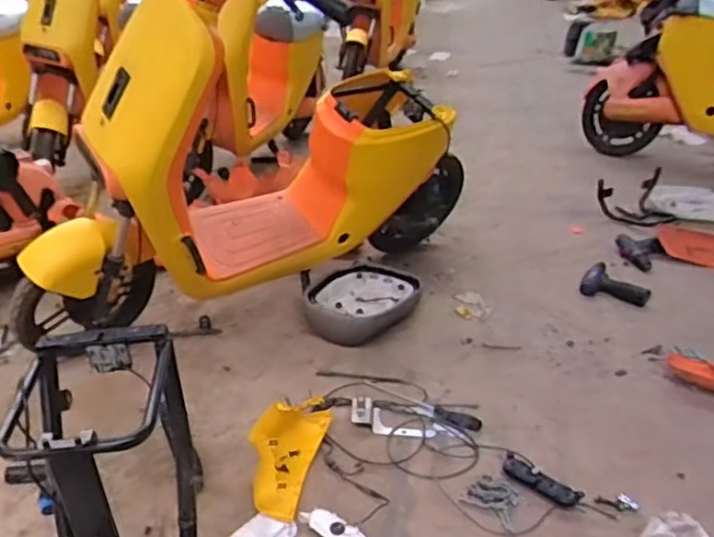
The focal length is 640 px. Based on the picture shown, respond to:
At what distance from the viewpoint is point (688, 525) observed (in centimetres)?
124.0

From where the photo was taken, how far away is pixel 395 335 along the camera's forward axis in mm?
1806

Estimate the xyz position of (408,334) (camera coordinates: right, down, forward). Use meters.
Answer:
(0.144, 0.191, 1.821)

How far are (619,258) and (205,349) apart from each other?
1538 millimetres

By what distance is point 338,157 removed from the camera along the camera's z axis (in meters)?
1.713

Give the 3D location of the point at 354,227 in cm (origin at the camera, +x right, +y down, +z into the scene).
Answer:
(-1.0, -11.5, 188.0)

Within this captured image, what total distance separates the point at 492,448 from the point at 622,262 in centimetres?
123.8

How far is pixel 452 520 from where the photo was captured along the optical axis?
121.0cm

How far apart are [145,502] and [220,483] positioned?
15.4cm

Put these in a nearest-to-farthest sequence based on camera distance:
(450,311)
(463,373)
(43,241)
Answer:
(43,241)
(463,373)
(450,311)

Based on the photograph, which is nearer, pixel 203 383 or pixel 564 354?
pixel 203 383

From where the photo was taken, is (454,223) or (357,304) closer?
(357,304)

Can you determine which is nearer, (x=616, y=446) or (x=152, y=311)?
(x=616, y=446)

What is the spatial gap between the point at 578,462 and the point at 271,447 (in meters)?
0.682

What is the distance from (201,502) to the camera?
1203mm

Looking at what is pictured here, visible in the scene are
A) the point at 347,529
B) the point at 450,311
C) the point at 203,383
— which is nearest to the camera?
the point at 347,529

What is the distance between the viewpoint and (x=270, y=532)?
114.9 centimetres

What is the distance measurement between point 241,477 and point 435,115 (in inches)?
41.24

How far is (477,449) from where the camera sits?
143.5cm

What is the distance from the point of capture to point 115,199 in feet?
4.314

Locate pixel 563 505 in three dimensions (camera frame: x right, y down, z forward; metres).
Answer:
(0.412, 0.475, 1.283)

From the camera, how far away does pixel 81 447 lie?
781 millimetres

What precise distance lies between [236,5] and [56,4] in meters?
0.698
